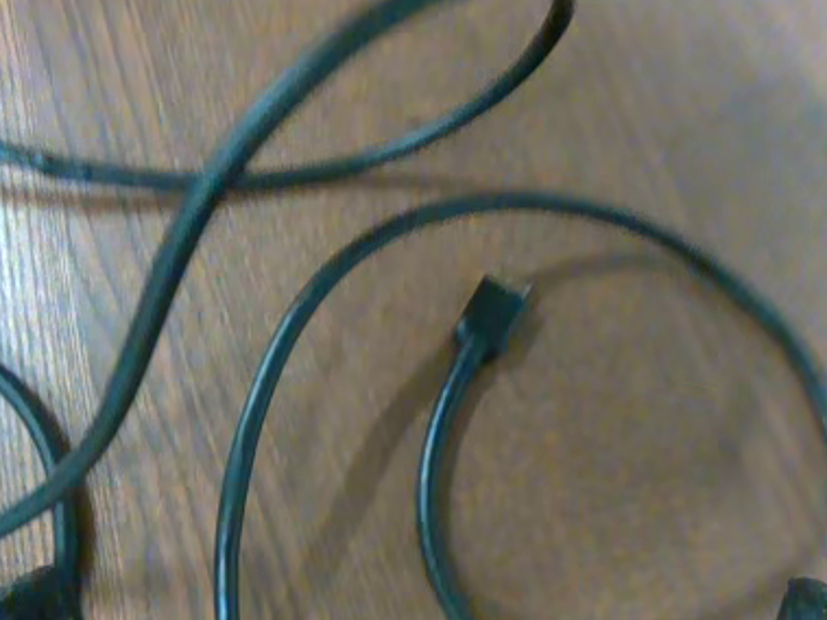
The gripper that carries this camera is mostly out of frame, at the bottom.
How far off are the gripper fingertips from the small plug at (494, 308)? Measure in inches. Digits only.

5.0

